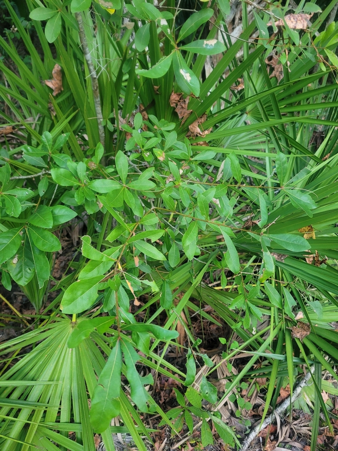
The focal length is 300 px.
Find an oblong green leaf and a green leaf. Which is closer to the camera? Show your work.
Oblong green leaf: pixel (185, 75), depth ≈ 47.4 cm
Green leaf: pixel (107, 392), depth ≈ 33.6 cm
Depths: 33.6 < 47.4
Answer: green leaf
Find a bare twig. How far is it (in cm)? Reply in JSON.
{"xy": [92, 76], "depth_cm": 68.7}
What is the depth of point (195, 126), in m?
0.800
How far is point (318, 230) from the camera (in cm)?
71.2
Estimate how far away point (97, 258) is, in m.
0.422
